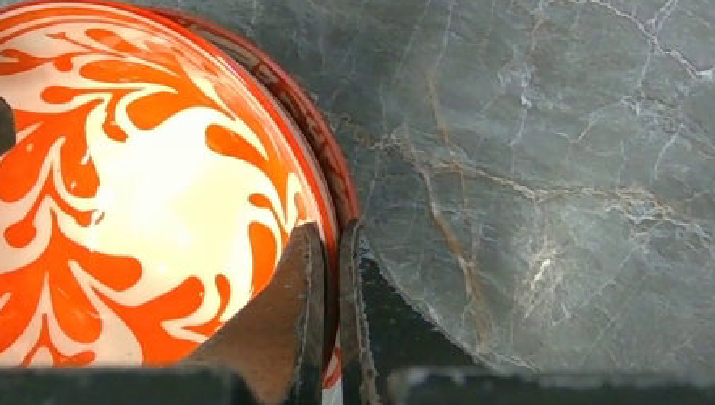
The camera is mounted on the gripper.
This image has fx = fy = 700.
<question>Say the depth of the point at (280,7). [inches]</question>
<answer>It's 8.3 in away.</answer>
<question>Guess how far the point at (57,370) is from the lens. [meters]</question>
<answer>It's about 0.035 m away.</answer>
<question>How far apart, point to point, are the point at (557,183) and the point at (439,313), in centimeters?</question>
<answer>Best guess: 5.1 cm.</answer>
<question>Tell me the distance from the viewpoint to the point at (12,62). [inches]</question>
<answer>Approximately 6.2 in.</answer>
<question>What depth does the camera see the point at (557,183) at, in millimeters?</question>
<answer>Estimated at 203 mm.</answer>
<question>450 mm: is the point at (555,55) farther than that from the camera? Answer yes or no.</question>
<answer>No</answer>
